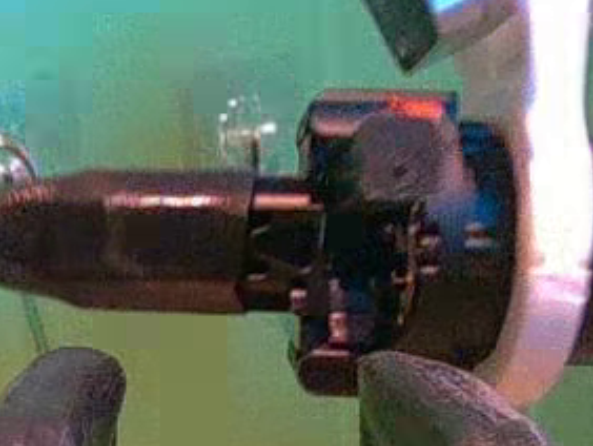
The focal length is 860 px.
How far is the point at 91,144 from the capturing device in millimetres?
270

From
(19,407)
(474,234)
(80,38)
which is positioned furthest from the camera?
(80,38)

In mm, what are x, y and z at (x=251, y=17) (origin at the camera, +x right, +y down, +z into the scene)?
(-17, -71, 307)

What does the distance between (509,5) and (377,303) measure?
0.194 feet

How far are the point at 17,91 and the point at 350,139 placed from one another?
0.443ft

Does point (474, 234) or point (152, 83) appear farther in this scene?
point (152, 83)

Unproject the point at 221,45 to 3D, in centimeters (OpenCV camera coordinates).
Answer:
(-2.7, -6.0, 30.0)

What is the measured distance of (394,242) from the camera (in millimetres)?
164

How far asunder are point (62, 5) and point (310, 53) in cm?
9.8

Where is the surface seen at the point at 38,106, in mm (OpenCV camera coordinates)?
(-79, -36, 258)

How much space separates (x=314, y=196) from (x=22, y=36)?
0.435 feet

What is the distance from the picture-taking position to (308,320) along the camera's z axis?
169 millimetres

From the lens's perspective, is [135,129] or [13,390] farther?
[135,129]

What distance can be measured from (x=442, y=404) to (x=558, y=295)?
0.252 feet

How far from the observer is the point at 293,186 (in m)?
0.169

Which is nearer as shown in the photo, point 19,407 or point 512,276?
point 19,407

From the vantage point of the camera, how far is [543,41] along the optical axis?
16.3 cm

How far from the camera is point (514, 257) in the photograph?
16.0 cm

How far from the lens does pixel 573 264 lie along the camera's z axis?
154 millimetres

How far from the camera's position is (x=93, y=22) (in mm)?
269

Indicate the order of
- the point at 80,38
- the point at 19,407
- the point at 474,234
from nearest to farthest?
the point at 19,407
the point at 474,234
the point at 80,38

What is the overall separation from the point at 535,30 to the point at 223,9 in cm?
15.7

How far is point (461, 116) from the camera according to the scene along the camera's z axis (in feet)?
0.588
